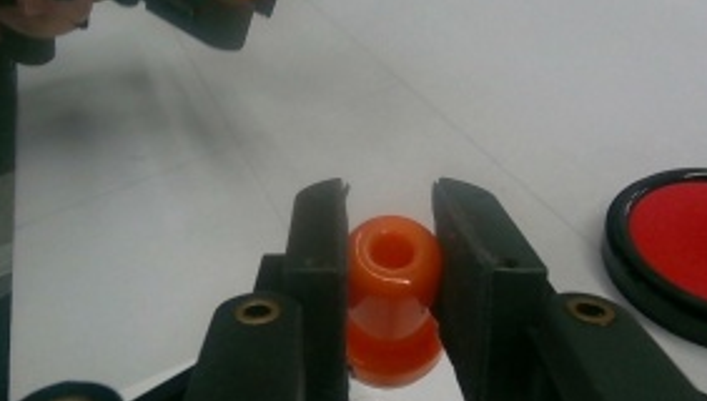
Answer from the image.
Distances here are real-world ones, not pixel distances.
Could you work out the distance between point [119, 219] and point [432, 244]?
Answer:
~19.0 cm
What is the depth value of point [179, 106]?
Answer:
~29.8 cm
Range to point [119, 219]?
Answer:
~23.6 cm
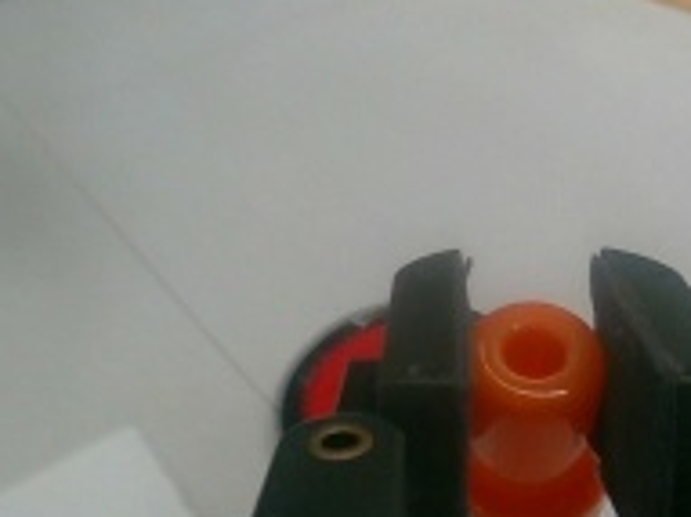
Could you work out the distance between point [153, 218] and point [1, 74]?
Answer:
~16.0 cm
What is the depth value of point [157, 45]?
Answer:
~41.4 cm
Range to point [1, 74]?
Answer:
~40.5 cm
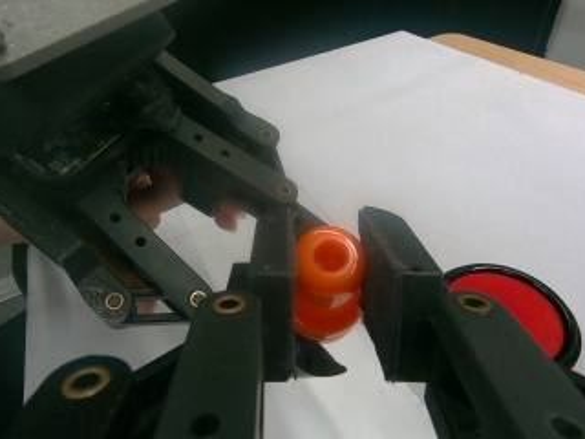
Could you work out the distance between point [99, 149] and point [569, 414]?
Answer:
~11.7 cm
What is the depth value of point [569, 414]?
Answer:
~4.4 cm
Range to point [99, 149]?
Answer:
~11.2 cm
